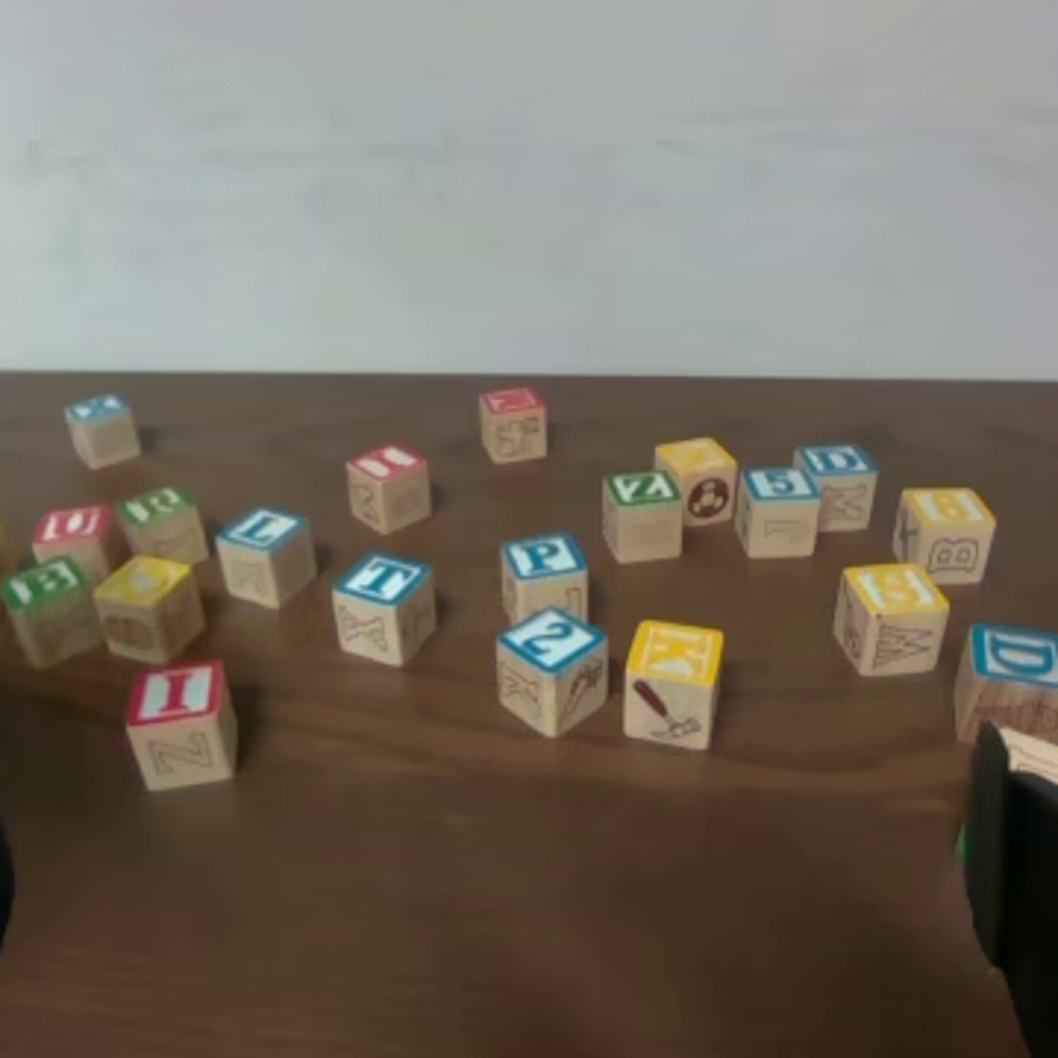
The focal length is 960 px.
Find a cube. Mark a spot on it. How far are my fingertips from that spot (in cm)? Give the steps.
Where the fingertips would meet: pixel (479, 875), depth ≈ 9.5 cm
Cube: pixel (180, 718), depth ≈ 31.7 cm
Ahead = object depth − fingertip depth = 31.7 − 9.5 = 22.2 cm
Right of the fingertips ≈ -10.0 cm
Down from the fingertips ≈ 2.9 cm
Total distance = √(ahead² + right² + down²) = √(22.2² + (-10.0)² + 2.9²) = 24.5 cm
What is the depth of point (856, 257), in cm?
55.8
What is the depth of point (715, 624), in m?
0.392
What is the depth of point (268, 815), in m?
0.318
